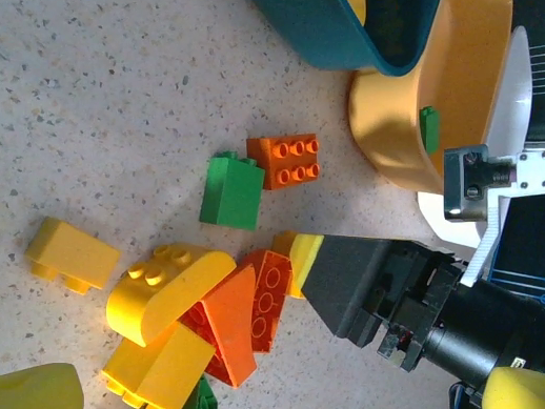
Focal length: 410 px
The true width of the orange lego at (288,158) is 3.0 cm.
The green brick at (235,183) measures 3.3 cm across.
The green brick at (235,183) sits 23.3 cm from the camera.
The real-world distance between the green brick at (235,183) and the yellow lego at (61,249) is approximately 9.9 cm.
